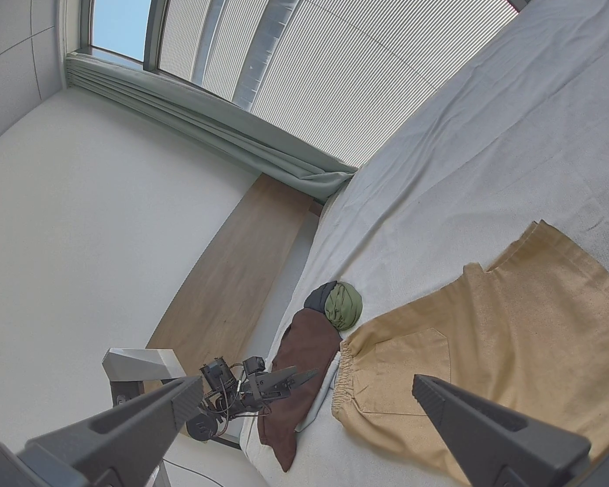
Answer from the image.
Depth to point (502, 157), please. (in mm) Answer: about 335 millimetres
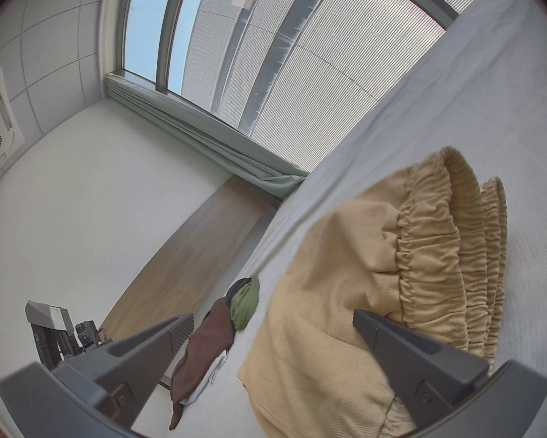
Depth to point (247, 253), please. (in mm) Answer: about 1120 millimetres
